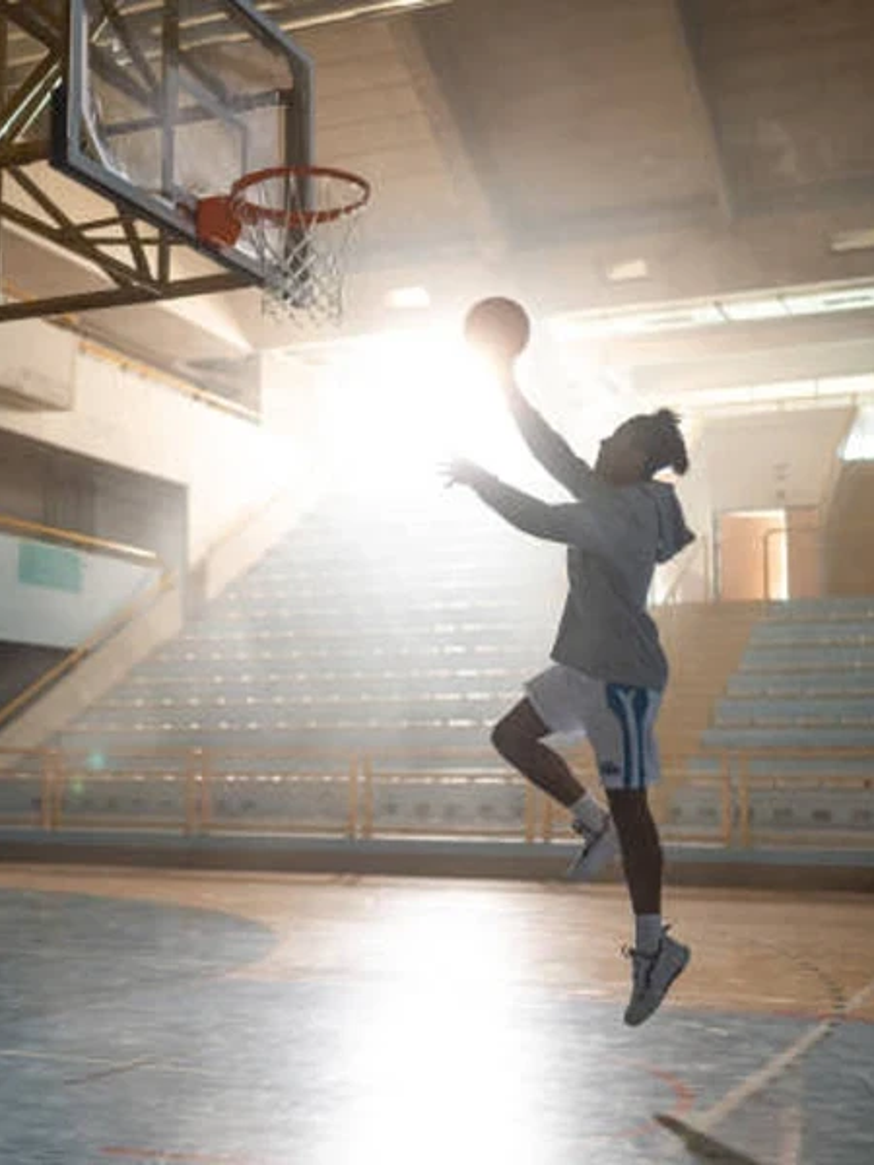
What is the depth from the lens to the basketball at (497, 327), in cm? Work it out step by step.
Edges: (462, 328), (531, 328)
Actual span across the view: about 21.6 cm
Span in pixels = 531 - 462 = 69 px
Focal length: about 1530 px
Depth = focal length * actual span / span in pixels = 1530 * 21.6 / 69 = 479.0 cm
